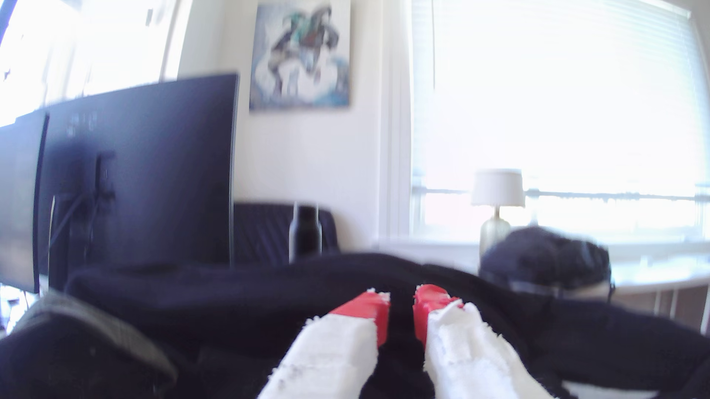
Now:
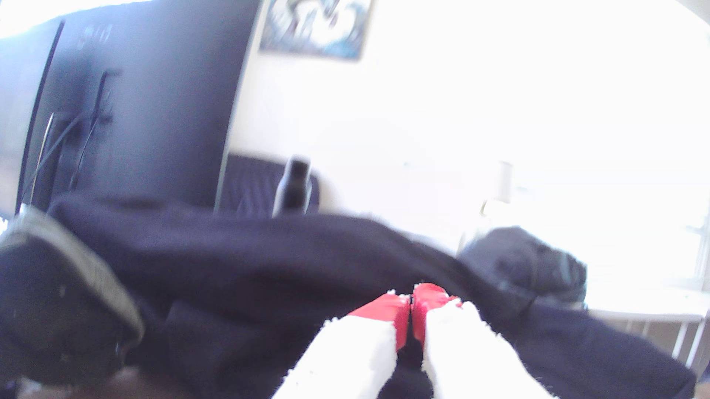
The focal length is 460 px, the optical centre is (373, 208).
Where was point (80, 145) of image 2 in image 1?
[88, 219]
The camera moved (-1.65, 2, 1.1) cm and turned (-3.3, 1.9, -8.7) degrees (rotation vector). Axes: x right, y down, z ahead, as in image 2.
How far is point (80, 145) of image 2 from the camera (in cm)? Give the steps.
Match in image 1: (88, 219)
Lens distortion: too large to triangulate
Depth by eye ≈ 96.2 cm
